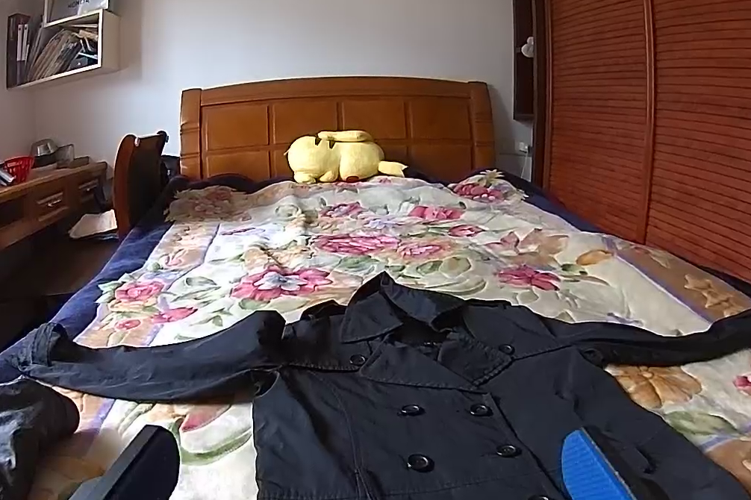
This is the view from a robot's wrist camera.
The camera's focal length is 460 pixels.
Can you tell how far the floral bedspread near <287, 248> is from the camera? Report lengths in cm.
111.8
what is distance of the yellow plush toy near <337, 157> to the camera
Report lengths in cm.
165.2
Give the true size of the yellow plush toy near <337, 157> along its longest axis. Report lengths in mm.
358
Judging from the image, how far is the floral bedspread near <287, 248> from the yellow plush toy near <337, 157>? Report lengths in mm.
677
